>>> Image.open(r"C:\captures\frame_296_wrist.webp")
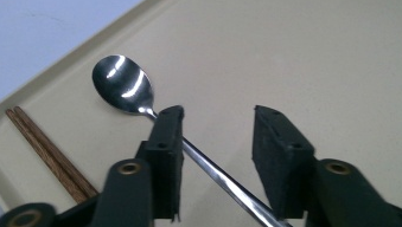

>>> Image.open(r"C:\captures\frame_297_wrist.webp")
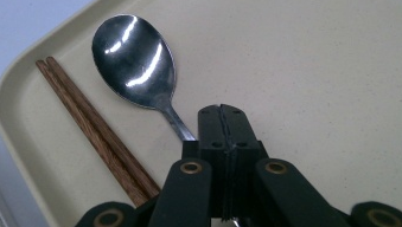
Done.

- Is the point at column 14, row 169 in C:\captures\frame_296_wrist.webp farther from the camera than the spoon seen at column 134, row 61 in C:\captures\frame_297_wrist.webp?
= yes
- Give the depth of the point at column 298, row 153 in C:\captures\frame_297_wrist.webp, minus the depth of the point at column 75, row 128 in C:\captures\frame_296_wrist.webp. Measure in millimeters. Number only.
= -70
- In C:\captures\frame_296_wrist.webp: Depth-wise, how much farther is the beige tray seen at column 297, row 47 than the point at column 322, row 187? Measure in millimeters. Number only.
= 140
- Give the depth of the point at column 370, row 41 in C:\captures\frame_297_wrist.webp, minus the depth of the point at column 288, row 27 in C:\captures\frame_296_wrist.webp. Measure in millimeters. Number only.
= -91
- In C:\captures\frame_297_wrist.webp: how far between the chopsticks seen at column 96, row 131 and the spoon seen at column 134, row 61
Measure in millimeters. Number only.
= 38
